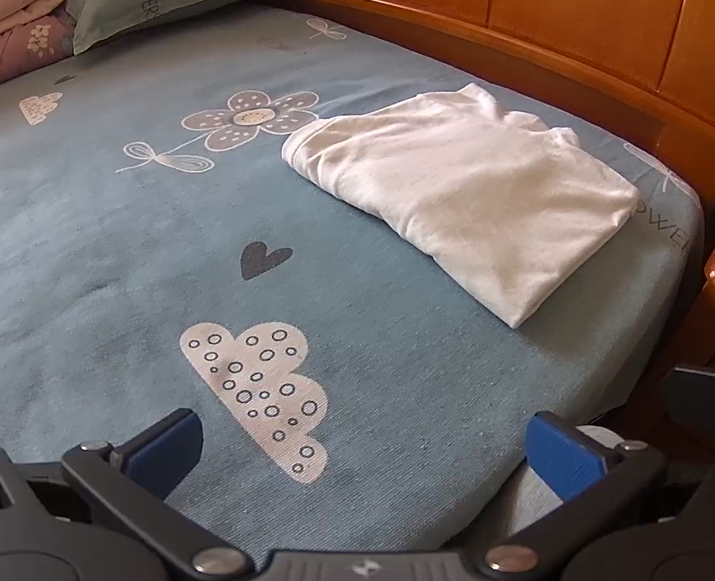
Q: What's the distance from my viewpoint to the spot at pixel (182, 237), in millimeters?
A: 386 mm
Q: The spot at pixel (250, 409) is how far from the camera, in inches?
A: 11.1 in
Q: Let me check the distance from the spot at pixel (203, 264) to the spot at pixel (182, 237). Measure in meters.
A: 0.041 m
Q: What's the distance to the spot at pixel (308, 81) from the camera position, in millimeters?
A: 616 mm
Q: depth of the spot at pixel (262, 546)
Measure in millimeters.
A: 224 mm
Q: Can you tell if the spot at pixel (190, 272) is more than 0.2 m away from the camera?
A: yep
